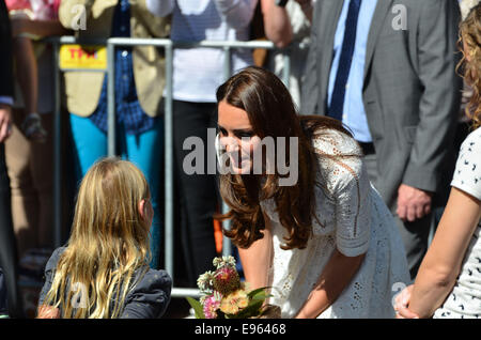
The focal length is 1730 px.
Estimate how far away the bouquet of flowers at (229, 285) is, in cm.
527.3
